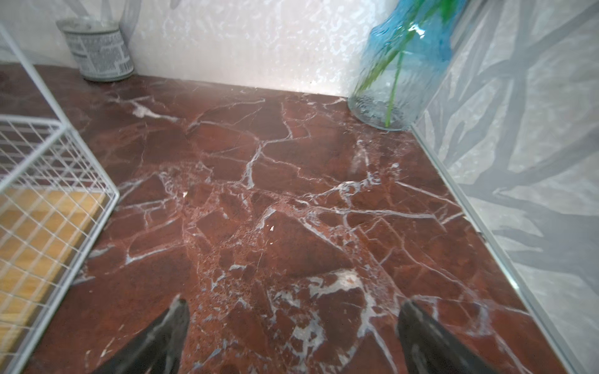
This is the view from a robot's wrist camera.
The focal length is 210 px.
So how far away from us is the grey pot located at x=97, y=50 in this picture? 12.2 in
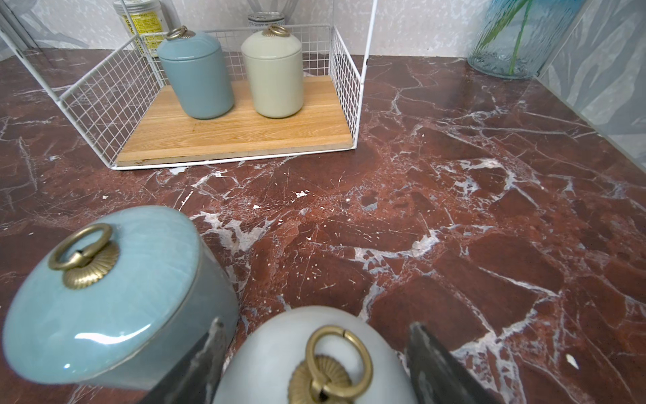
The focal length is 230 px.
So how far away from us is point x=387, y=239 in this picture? 8.6 in
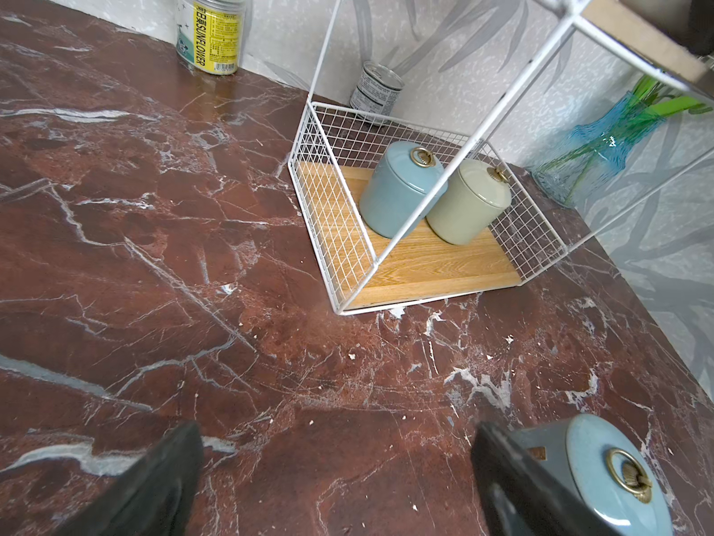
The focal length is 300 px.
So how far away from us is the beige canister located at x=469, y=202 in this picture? 13.9 in
